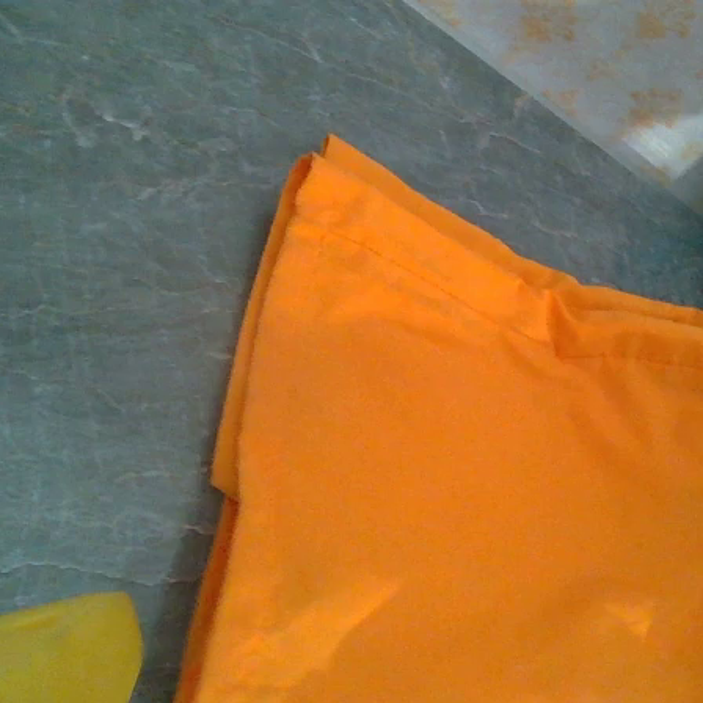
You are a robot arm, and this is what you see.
what's the forward distance to the orange cloth @ (507, 518) from the fingertips along the tool axis
I need it in centimetres. Digits only.
19.9
By how much, and which way, is the orange cloth @ (507, 518) off to the side of the gripper, in centimetres? Digits only. Positive means left.
-3.7
